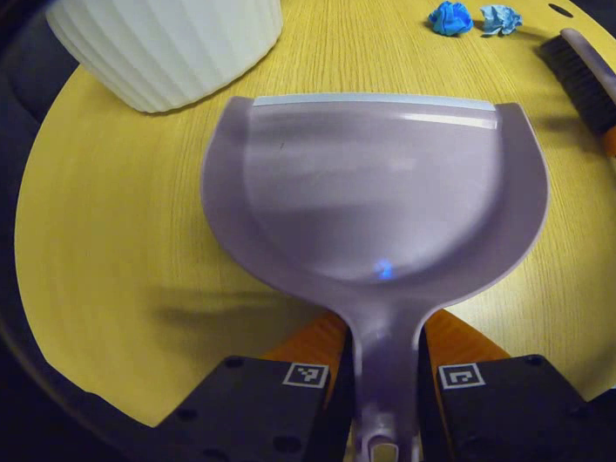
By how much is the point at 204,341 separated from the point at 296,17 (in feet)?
1.07

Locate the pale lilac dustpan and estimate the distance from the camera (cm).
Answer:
(372, 182), 15.7 cm

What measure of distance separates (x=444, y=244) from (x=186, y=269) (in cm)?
16.5

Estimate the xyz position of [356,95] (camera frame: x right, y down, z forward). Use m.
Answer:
(0.027, -0.097, 0.156)

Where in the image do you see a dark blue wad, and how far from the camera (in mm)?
(451, 18), 154 mm

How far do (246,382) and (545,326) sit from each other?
0.18 meters

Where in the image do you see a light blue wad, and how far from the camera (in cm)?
(500, 18), 14.4 cm

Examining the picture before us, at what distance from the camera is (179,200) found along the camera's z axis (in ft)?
0.61

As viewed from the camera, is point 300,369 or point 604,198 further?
point 604,198

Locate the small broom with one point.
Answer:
[592, 82]

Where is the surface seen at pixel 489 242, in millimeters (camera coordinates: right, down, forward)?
(97, 9, 127)

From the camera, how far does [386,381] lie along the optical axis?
0.10 m

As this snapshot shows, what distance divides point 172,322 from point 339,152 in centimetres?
17.5

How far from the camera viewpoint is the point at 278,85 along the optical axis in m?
0.19

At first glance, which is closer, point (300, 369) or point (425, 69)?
point (300, 369)

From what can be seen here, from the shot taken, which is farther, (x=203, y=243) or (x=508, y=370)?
(x=203, y=243)

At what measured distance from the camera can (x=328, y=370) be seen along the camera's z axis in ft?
0.27

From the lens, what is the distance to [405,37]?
0.595 ft

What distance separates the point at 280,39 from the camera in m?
0.20

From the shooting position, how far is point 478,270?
117 millimetres

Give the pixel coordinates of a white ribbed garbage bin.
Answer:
(175, 8)

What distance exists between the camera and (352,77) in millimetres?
181
